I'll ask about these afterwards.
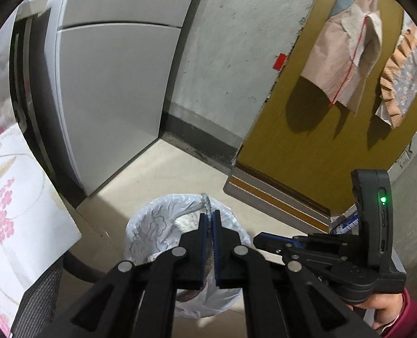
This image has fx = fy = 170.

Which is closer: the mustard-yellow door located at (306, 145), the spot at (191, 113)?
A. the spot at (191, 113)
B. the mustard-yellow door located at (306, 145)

B.

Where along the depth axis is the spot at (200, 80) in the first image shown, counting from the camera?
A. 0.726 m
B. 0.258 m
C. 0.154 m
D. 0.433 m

A.

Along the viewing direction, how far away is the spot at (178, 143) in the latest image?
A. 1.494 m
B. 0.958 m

B.

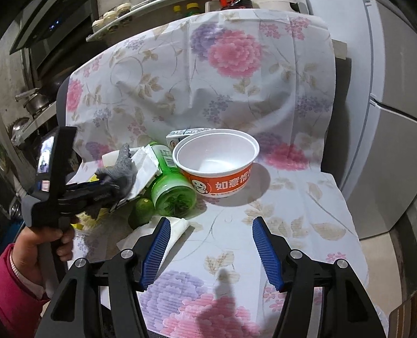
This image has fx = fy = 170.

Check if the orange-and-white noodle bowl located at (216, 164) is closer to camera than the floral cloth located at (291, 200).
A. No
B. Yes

A.

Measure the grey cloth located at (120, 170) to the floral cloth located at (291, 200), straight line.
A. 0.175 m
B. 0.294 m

B.

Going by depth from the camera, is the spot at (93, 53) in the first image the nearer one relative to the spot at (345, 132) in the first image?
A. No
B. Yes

B.

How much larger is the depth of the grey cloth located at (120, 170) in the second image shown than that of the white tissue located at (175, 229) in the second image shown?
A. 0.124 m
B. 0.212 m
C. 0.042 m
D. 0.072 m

C.

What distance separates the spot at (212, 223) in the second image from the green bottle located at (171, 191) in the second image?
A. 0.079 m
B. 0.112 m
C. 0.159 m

A.

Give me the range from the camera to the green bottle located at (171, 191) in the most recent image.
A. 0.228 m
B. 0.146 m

A.

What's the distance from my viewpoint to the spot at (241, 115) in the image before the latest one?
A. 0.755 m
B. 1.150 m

A.

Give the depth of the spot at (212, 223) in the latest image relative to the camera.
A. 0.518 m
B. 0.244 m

B.

